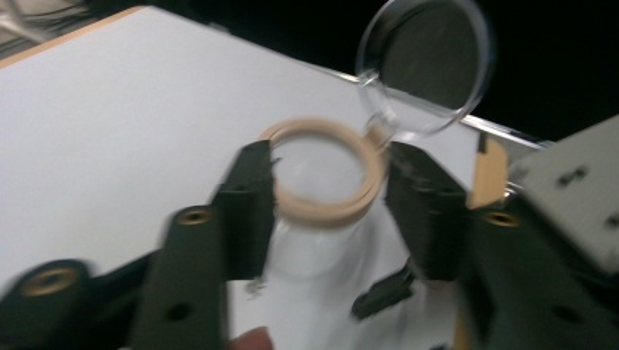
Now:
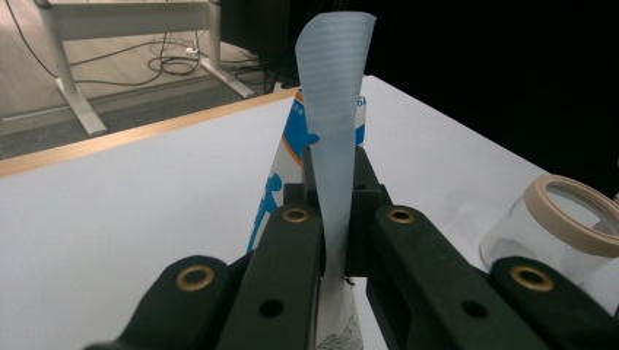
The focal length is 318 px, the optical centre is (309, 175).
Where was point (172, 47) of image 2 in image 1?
out of view
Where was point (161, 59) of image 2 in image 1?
out of view
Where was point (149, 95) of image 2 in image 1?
out of view
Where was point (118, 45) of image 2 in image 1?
out of view
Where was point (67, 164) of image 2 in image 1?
out of view
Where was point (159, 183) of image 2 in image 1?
out of view
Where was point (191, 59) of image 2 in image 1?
out of view
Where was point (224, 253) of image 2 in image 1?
out of view
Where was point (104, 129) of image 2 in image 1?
out of view
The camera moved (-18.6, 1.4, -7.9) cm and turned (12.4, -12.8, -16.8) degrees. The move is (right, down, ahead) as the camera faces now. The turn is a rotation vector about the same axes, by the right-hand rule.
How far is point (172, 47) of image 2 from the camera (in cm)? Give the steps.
Same point in image 1: out of view, so can't triangulate
Estimated depth: about 206.5 cm
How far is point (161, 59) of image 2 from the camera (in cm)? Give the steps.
Same point in image 1: out of view, so can't triangulate
Estimated depth: about 192.2 cm
